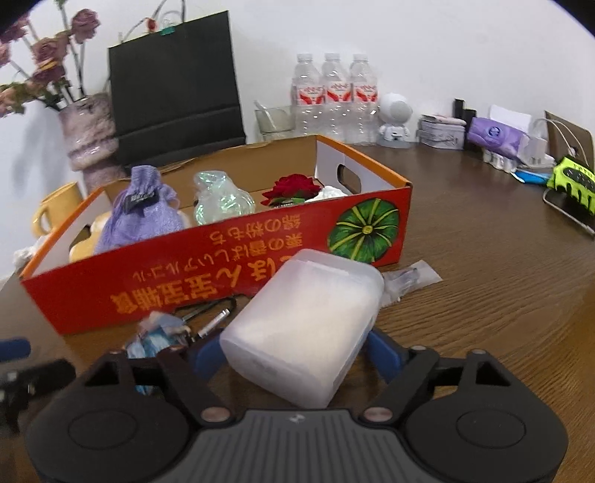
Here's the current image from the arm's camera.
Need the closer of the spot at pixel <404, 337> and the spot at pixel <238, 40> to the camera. The spot at pixel <404, 337>.
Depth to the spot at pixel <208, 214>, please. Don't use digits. Twenty-five centimetres.
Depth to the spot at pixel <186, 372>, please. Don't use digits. Seven centimetres.
